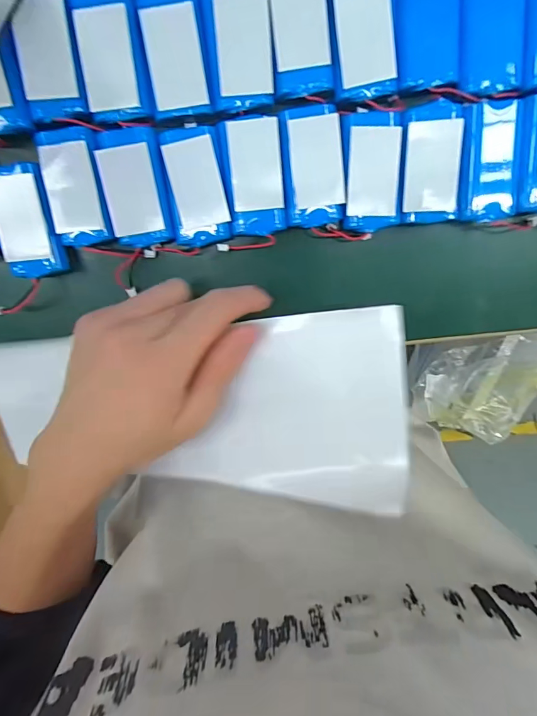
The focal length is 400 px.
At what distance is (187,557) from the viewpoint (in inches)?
12.19

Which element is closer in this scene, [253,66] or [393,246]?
[253,66]

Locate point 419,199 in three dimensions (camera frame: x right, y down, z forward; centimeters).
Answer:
(9.5, -10.0, 25.4)

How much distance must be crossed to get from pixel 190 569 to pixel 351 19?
0.369m

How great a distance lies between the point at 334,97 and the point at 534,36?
4.61 inches

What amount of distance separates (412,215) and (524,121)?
0.085 m

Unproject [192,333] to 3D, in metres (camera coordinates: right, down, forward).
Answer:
(-0.039, -0.013, 0.210)

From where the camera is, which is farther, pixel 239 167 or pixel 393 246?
pixel 393 246

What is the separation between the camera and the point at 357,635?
0.217m

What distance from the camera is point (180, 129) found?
0.807 feet

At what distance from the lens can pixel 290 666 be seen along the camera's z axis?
0.208 m

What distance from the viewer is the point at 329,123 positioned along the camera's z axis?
0.788 ft

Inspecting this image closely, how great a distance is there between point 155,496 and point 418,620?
0.232 meters

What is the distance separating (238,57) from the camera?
23.1 cm

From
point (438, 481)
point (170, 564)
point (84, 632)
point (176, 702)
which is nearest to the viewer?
point (176, 702)

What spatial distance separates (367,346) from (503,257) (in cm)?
15.2

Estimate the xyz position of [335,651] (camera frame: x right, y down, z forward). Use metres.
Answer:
(0.035, 0.154, 0.211)

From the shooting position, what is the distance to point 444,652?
20.2 cm

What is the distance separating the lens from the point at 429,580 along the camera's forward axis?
24.5 cm

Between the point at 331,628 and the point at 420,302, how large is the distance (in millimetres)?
221

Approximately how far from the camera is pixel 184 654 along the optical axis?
0.752 ft

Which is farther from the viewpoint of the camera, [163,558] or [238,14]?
[163,558]

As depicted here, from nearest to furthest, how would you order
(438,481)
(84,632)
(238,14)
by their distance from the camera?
1. (238,14)
2. (84,632)
3. (438,481)
